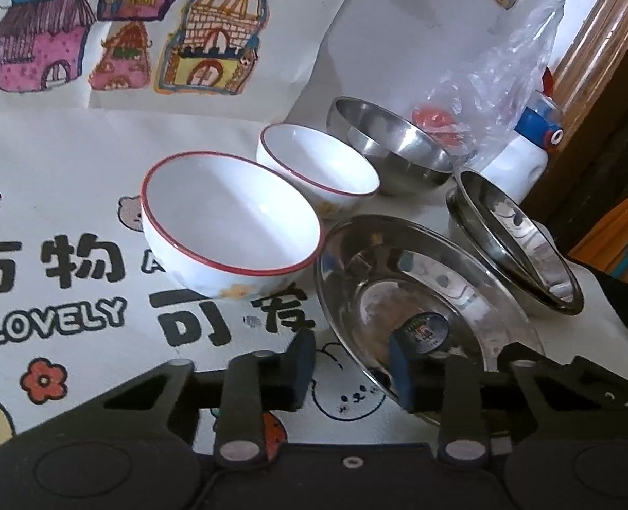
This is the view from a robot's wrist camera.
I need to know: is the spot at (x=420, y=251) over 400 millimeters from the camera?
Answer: no
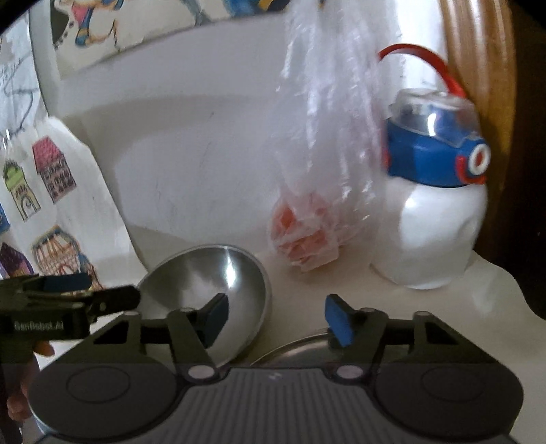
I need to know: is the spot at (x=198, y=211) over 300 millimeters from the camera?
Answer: no
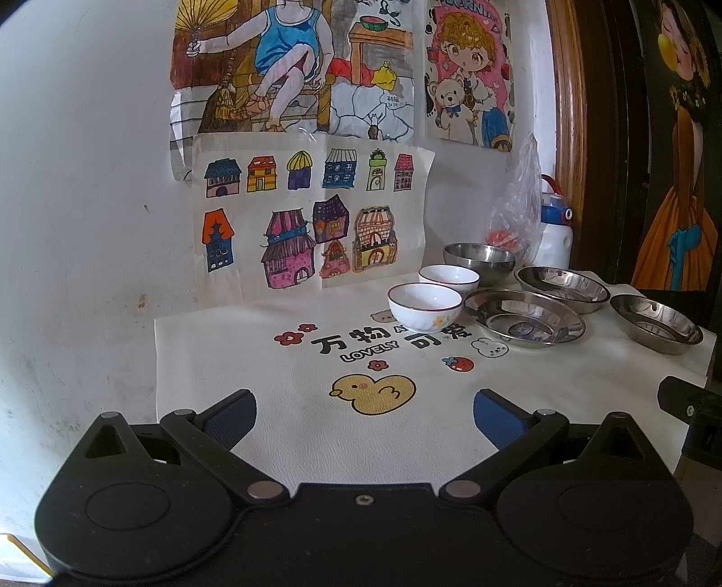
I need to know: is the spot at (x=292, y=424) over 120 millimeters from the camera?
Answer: yes
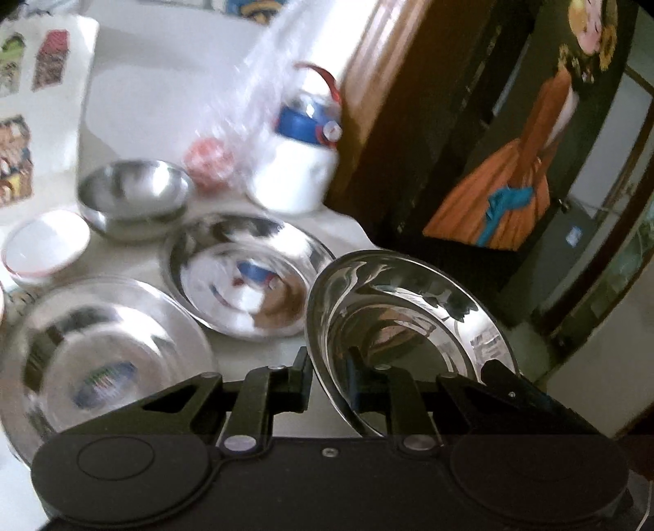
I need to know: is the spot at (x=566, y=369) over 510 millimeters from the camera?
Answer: yes
